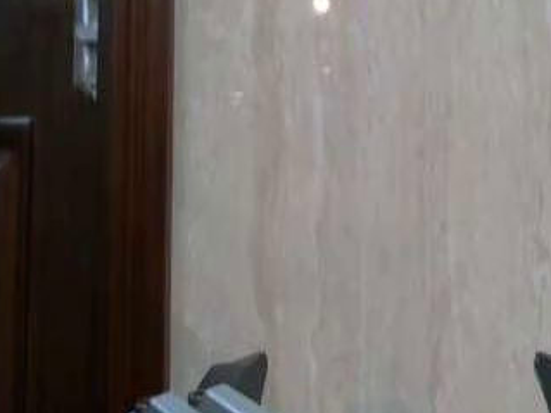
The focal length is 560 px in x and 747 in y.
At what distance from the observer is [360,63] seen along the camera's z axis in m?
0.542

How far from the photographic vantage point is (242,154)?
557 mm

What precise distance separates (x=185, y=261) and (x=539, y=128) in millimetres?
359

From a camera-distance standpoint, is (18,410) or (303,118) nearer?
(303,118)

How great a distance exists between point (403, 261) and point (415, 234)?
23 mm

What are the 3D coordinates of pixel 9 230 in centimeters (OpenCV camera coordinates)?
(-29.2, 2.0, 69.0)

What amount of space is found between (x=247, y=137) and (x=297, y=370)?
0.176 m

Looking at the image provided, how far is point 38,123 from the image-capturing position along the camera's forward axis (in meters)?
0.687

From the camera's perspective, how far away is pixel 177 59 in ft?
1.854

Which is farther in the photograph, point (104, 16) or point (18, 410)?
point (18, 410)

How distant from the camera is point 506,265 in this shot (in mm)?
519

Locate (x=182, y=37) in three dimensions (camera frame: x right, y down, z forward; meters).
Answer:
(-0.087, -0.124, 0.565)

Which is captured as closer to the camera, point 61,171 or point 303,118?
point 303,118

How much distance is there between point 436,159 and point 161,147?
260mm

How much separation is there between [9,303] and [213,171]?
288 mm

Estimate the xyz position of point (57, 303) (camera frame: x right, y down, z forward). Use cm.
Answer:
(-23.8, 8.1, 68.1)

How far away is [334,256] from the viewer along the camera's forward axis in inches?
21.40

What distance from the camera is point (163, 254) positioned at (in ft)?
1.783

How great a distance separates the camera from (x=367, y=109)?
541 mm

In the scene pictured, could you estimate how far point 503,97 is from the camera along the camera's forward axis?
52.1cm

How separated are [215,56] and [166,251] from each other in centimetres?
14.7
